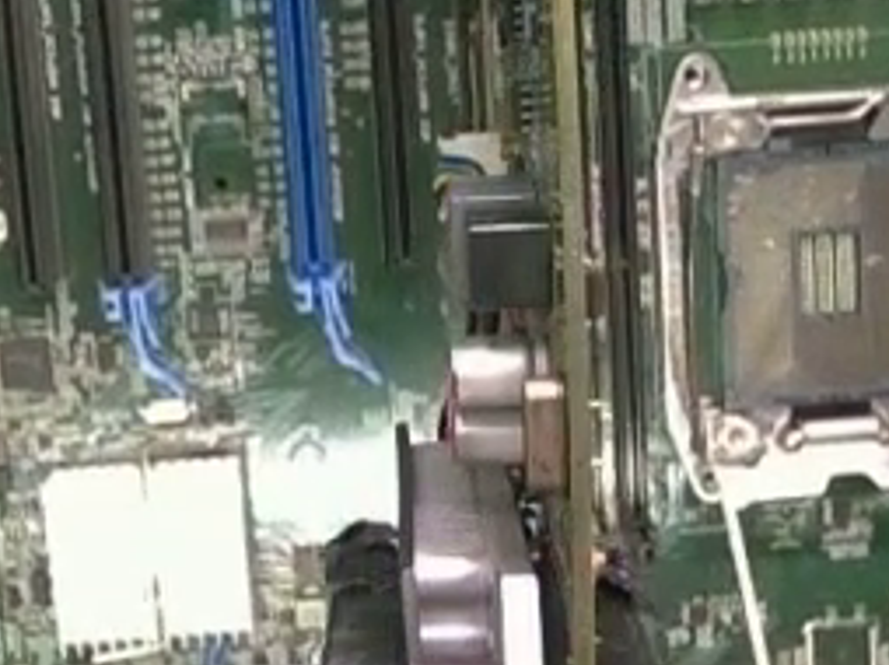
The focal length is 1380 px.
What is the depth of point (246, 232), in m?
0.307
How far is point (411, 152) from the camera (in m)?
0.304
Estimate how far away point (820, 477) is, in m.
0.306
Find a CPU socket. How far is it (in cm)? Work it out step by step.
Pixel: (831, 253)
Edge pixels: (816, 92), (838, 473)
Span in the image = sqrt((838 - 816)^2 + (473 - 92)^2) = 382 px
Real span ≈ 8.5 cm
Distance = focal length * real span / span in the image = 1380 * 8.5 / 382 = 30.7 cm
